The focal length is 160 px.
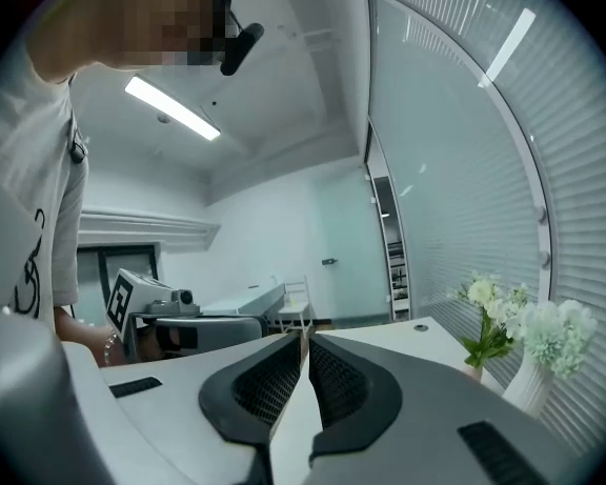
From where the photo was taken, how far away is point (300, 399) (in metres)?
0.364

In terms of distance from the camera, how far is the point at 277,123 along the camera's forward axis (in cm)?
251.4

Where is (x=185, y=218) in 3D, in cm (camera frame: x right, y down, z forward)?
(-194.6, -43.2, 230.3)

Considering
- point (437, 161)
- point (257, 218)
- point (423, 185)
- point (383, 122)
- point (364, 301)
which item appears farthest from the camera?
point (257, 218)

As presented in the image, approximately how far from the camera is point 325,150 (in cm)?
242.9

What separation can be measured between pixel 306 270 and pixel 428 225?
6.222 feet

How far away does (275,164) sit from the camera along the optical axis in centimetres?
268.3

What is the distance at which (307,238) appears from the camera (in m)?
2.460

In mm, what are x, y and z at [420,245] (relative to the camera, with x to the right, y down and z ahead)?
(776, 9, 916)

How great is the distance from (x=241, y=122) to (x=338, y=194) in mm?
2035

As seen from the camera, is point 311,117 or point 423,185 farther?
point 311,117

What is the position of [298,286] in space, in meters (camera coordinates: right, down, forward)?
(-0.077, 0.711, 2.490)

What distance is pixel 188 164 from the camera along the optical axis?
2.710 m

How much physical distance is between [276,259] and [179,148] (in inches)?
106.13

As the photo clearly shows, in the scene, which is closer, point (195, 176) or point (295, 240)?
point (295, 240)

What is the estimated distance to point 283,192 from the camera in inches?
102.49

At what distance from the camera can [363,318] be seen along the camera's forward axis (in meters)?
2.186

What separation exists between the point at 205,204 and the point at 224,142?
1.353 meters

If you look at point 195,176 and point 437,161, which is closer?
point 437,161

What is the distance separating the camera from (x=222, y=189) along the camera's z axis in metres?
3.019

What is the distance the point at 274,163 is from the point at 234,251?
177.5cm

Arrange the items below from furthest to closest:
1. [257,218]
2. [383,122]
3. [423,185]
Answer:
[257,218] > [383,122] > [423,185]

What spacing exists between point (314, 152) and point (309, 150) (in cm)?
8.0
